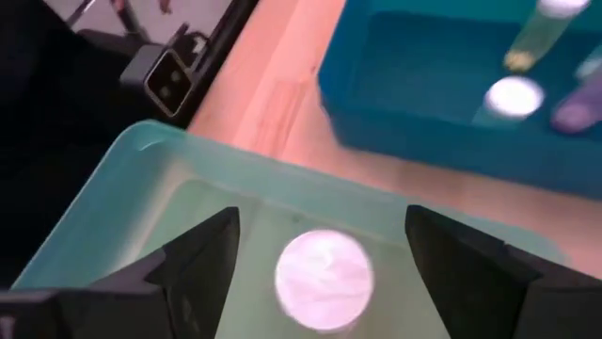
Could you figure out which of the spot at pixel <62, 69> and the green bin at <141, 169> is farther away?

spot at pixel <62, 69>

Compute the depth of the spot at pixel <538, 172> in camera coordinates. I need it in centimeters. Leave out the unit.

19.9

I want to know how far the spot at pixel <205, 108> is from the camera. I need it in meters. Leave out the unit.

0.301

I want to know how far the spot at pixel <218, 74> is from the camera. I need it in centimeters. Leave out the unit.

32.2

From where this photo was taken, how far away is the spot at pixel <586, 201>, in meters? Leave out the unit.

0.209

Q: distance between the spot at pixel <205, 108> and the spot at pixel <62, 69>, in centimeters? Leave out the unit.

19.6

